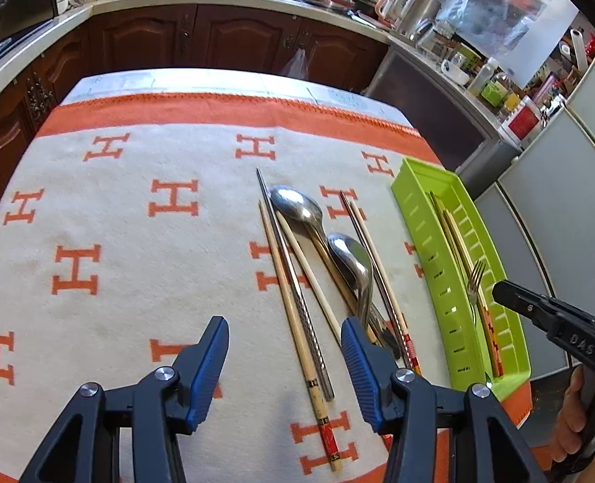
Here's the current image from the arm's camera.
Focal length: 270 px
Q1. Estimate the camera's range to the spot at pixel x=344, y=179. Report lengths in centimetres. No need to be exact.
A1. 31 cm.

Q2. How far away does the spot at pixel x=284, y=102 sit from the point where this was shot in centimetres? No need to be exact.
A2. 36 cm.

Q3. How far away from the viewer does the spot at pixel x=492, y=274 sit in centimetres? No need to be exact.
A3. 27 cm.

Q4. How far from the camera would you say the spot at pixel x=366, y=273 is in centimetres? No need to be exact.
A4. 22 cm.

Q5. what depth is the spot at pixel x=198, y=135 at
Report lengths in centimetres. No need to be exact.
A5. 27 cm.

